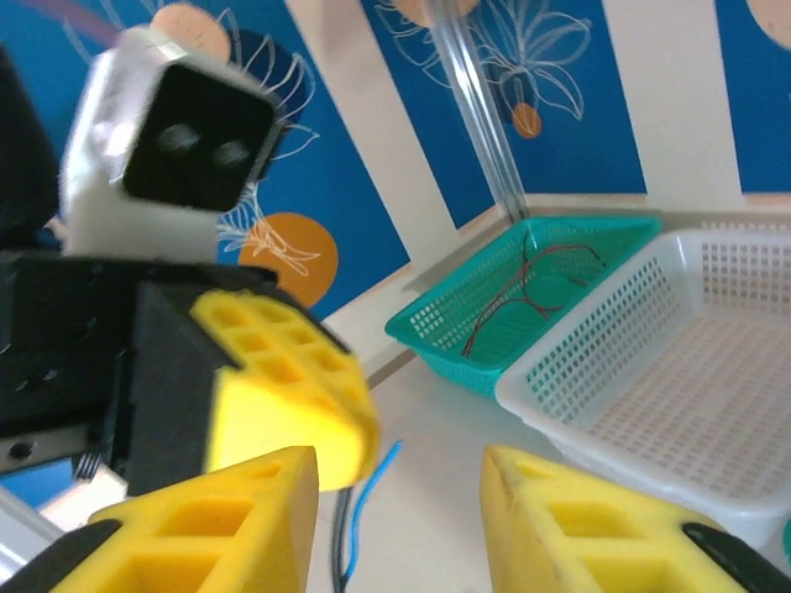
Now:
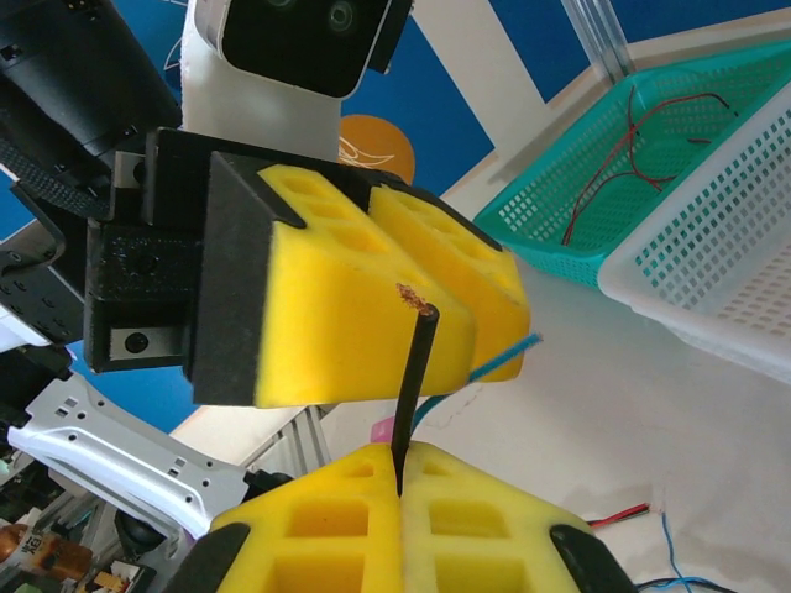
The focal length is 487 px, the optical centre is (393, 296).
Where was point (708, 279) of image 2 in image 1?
[582, 400]
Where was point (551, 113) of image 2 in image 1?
[461, 238]
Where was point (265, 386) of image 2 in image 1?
moved
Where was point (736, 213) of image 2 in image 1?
[603, 346]
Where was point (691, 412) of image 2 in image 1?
hidden
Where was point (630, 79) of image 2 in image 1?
[526, 222]
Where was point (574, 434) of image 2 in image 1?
[465, 535]
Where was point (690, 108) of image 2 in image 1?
[571, 253]
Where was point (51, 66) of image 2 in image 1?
moved
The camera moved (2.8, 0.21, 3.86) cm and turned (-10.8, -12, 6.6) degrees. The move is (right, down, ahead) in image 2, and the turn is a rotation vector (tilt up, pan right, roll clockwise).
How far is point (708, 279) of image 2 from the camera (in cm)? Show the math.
Match in image 1: (582, 400)
Lens distortion: small
Without the rotation = (582, 400) rotated by (10.8, 12, -6.6) degrees = (713, 282)
Disparity in x = 713 - 708 = 5 px, too small to triangulate
Depth: about 45.7 cm
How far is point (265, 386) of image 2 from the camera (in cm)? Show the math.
Match in image 1: it moved, so can't triangulate
Depth: about 8.7 cm
